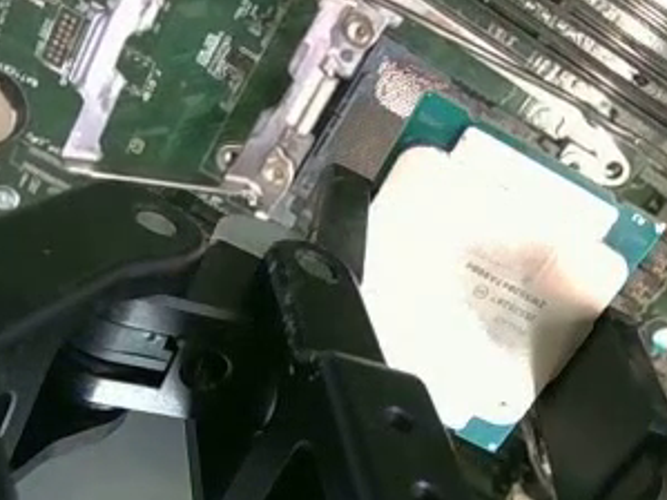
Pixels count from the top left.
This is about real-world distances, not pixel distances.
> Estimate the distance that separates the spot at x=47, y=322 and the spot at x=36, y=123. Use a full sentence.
The estimated distance from the spot at x=36, y=123 to the spot at x=47, y=322 is 19.2 cm.
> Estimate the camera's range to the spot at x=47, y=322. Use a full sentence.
The depth of the spot at x=47, y=322 is 8.5 cm.
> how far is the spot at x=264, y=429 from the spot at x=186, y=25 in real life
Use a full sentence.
The real-world distance between the spot at x=186, y=25 and the spot at x=264, y=429 is approximately 17.4 cm.
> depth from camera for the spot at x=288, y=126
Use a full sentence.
The spot at x=288, y=126 appears at a camera distance of 24.9 cm.
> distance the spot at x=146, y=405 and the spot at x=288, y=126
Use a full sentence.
The vector from the spot at x=146, y=405 to the spot at x=288, y=126 has a length of 15.4 cm.
